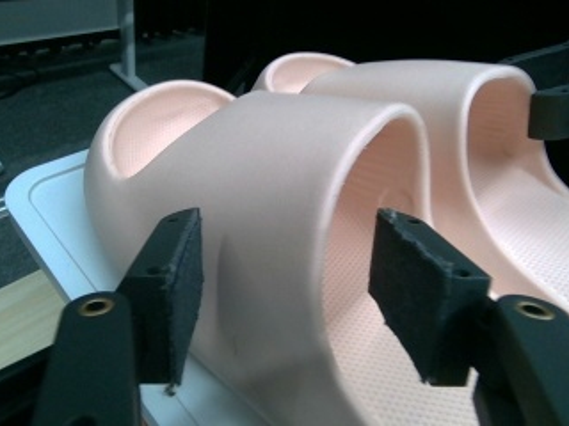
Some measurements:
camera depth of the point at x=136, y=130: 18.4cm
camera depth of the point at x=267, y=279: 8.8cm
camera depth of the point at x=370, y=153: 15.4cm
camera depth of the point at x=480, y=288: 7.1cm
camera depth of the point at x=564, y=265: 17.8cm
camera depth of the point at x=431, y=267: 7.7cm
